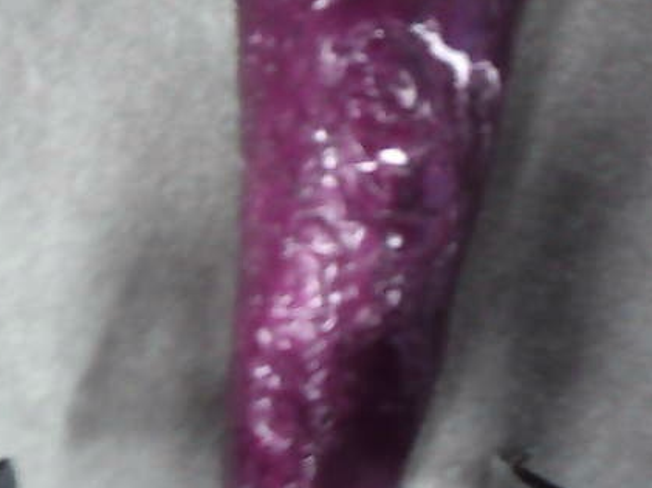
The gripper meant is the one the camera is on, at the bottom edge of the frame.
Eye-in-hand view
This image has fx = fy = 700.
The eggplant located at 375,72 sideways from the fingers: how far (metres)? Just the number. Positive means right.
0.014
